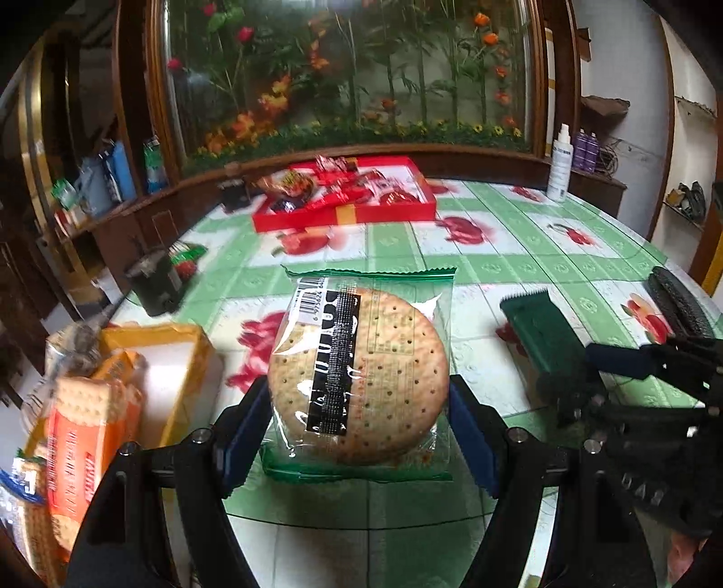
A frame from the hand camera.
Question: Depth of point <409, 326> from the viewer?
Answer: 11.8 cm

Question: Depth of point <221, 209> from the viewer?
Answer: 50.3 cm

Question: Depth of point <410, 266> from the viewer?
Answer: 28.3 cm

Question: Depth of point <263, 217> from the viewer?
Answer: 36.5 cm

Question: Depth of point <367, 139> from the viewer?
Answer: 106.9 cm

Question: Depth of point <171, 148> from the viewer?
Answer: 94.5 cm

